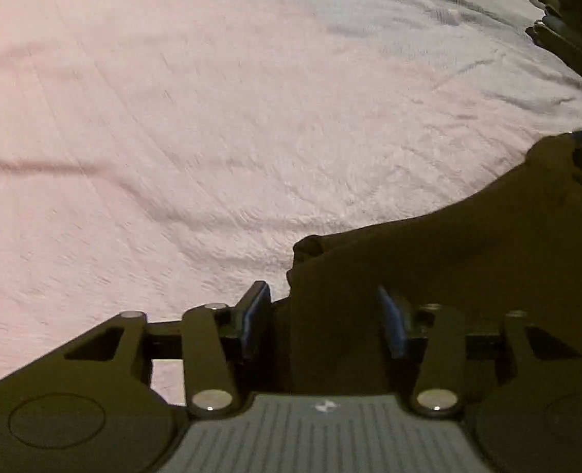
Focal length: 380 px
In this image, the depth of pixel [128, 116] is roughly 31.3 cm.
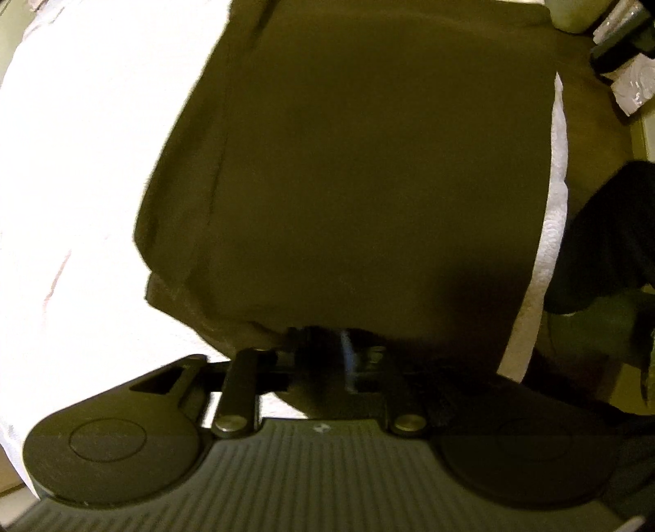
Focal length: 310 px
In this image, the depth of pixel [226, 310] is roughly 19.3 cm.
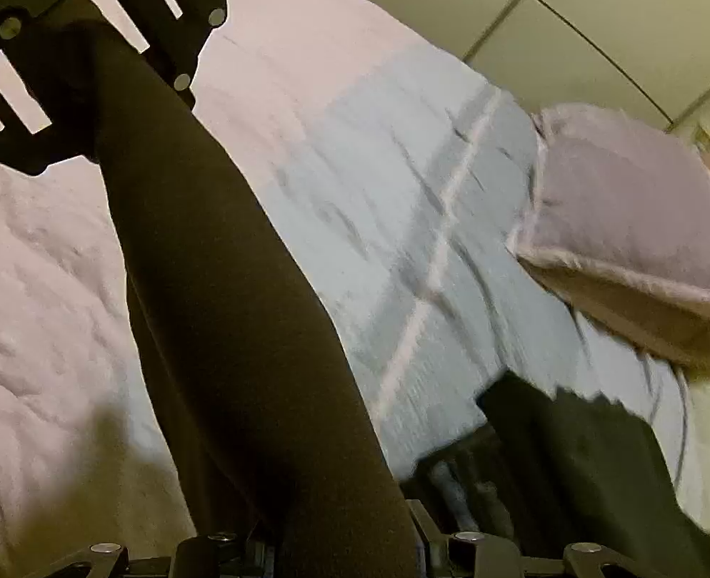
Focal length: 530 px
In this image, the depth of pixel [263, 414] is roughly 9.4 cm.
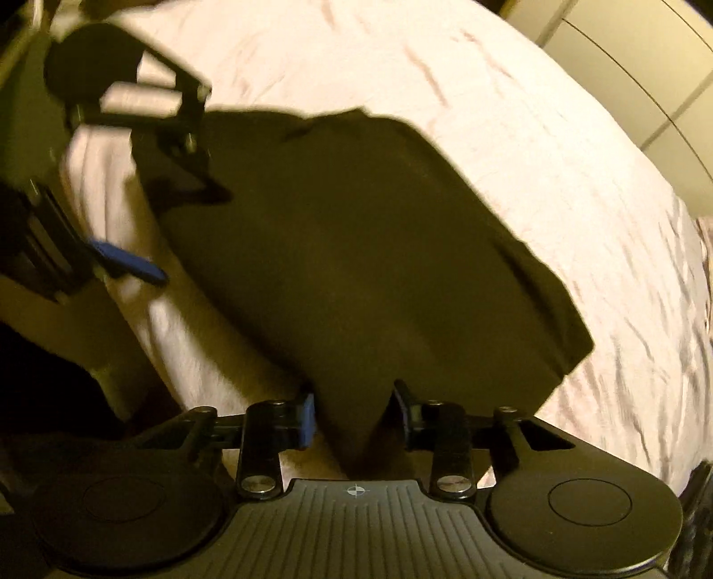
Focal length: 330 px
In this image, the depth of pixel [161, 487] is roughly 4.7 cm.
